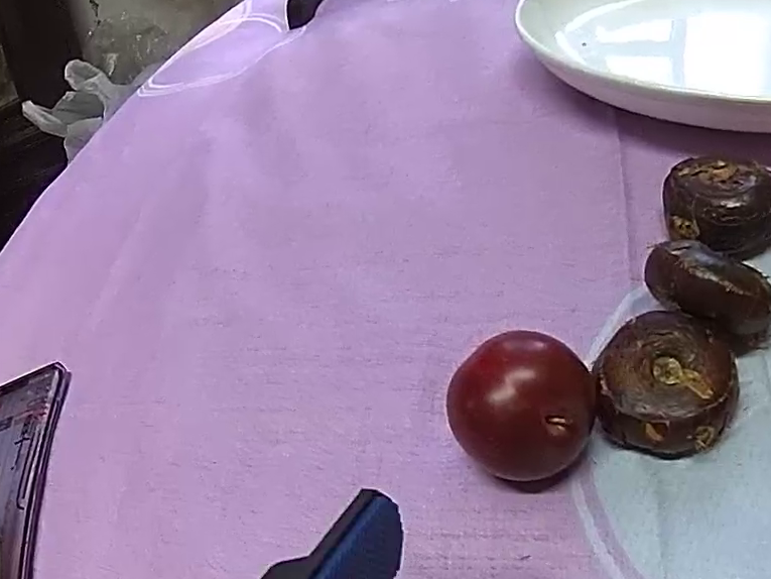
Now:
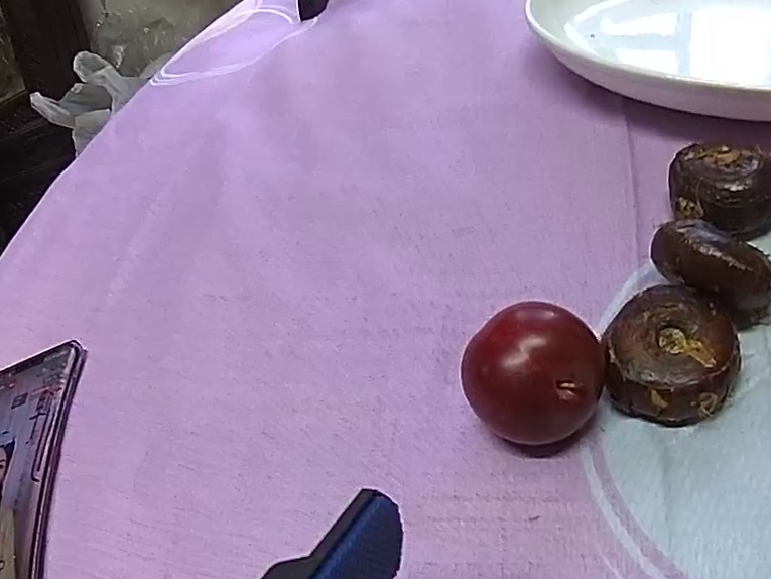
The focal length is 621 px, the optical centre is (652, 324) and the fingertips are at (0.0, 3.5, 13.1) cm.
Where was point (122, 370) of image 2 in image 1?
[103, 396]
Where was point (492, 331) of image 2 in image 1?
[478, 362]
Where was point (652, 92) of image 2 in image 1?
[645, 103]
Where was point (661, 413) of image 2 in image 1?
[656, 445]
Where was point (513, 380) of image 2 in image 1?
[500, 415]
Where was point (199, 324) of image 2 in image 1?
[178, 348]
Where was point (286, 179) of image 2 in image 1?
[269, 195]
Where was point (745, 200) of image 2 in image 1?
[742, 217]
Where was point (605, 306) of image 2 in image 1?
[596, 332]
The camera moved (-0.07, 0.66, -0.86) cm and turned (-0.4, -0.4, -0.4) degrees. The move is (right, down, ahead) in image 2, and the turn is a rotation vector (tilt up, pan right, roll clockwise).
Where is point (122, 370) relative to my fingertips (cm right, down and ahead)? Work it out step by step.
In image 1: (103, 396)
Lens distortion: too large to triangulate
Estimated depth: about 19.0 cm
Right of the camera: about -22.4 cm
Down from the camera: about 2.0 cm
Offset = (right, down, depth) - fingertips = (-22.4, 2.0, 19.0) - (0.0, 3.5, 13.1) = (-22.4, -1.5, 5.9) cm
Would closing now pinch that exact spot? no
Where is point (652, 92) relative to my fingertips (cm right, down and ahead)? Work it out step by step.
In image 1: (645, 103)
Lens distortion: small
Without the rotation = (645, 103) rotated by (0.4, 0.4, 0.4) degrees = (651, 98)
Parallax in y = 98 - 92 = 6 px, too small to triangulate
Estimated depth: about 26.1 cm
Right of the camera: about 0.0 cm
Down from the camera: about -10.2 cm
Offset = (right, down, depth) - fingertips = (0.0, -10.2, 26.1) - (0.0, 3.5, 13.1) = (0.0, -13.7, 13.0) cm
Would closing now pinch that exact spot? no
